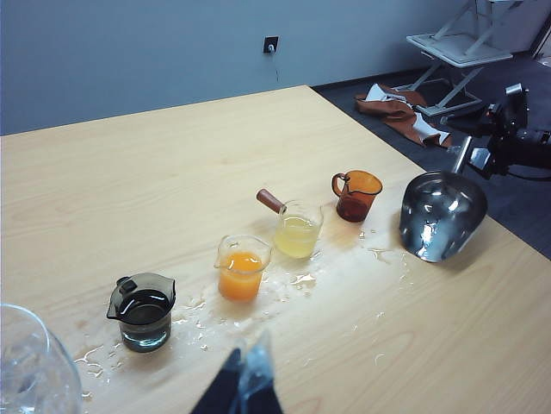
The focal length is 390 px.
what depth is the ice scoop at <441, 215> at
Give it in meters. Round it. 0.58 meters or so.
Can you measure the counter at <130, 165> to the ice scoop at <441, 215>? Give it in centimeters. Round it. They're about 48 centimeters apart.
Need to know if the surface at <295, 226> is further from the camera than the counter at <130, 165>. No.
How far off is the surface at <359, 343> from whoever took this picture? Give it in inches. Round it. The surface at <359, 343> sits about 18 inches away.
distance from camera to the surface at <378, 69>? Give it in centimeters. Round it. Its depth is about 306 centimeters.
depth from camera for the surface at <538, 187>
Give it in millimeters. It's 2383 millimeters away.
